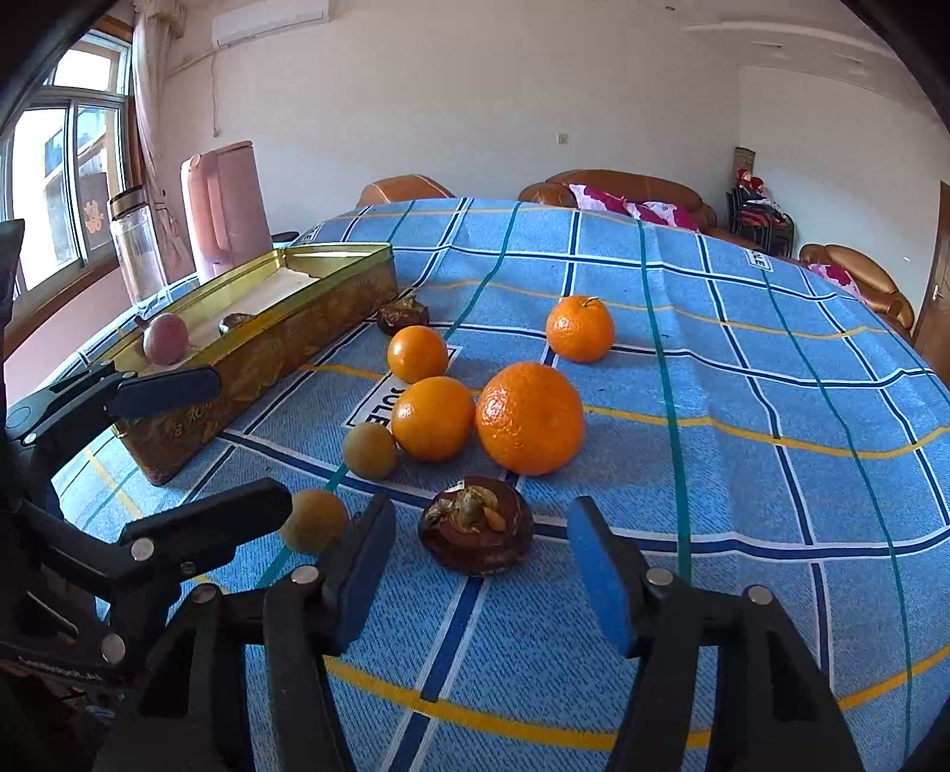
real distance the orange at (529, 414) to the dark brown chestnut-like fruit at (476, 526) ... 49mm.
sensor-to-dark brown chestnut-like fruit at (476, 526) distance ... 116mm.
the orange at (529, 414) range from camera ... 141mm.
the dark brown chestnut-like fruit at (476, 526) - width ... 37mm.
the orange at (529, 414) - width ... 44mm.
